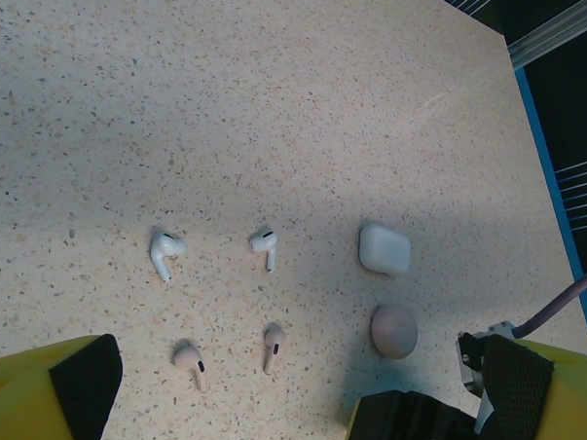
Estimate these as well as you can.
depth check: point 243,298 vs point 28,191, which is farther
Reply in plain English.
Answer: Point 243,298, it's more distant.
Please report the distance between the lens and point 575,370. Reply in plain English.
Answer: Close to 7.0 centimetres.
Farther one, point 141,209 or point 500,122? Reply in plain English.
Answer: Probably point 500,122.
